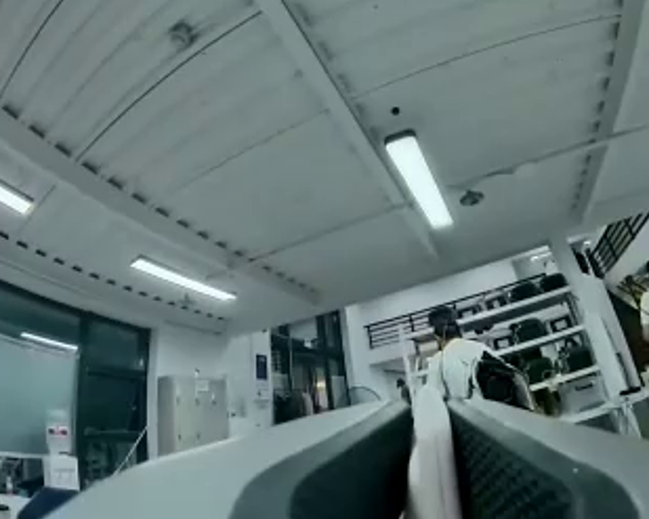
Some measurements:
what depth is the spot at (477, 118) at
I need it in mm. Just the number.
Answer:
1957
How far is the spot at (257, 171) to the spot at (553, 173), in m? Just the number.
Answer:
2.695
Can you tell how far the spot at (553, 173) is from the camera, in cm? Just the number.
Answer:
245.8
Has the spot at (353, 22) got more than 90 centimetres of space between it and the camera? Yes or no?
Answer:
Yes.
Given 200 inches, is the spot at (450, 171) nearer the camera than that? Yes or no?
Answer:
Yes.
